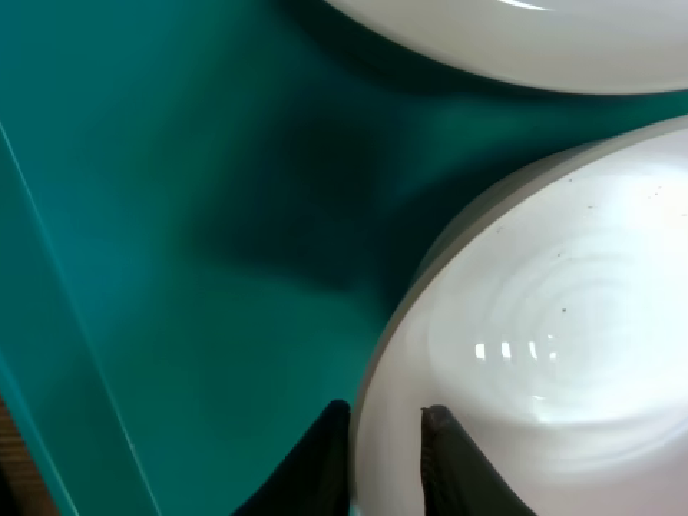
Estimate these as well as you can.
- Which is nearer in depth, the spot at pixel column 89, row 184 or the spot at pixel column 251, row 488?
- The spot at pixel column 89, row 184.
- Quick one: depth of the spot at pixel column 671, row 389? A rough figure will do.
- 4 inches.
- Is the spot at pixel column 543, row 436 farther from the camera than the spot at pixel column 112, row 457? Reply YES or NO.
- NO.
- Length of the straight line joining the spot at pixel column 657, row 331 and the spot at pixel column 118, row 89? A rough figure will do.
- 6 inches.
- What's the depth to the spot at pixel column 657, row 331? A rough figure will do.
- 4 inches.
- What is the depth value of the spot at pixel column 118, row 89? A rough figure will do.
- 4 inches.
